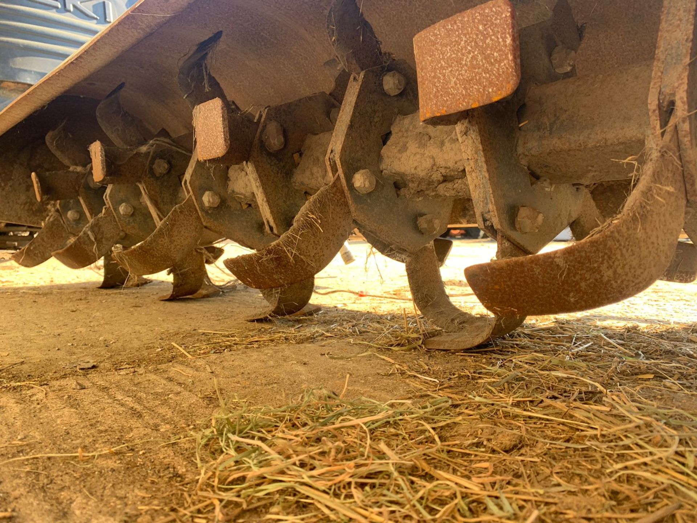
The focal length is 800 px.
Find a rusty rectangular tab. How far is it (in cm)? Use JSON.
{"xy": [211, 129], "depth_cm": 93.1}
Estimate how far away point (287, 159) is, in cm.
107.5
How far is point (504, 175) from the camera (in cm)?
79.4
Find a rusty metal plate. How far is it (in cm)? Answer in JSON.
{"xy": [599, 252], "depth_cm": 61.7}
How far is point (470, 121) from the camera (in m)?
0.760
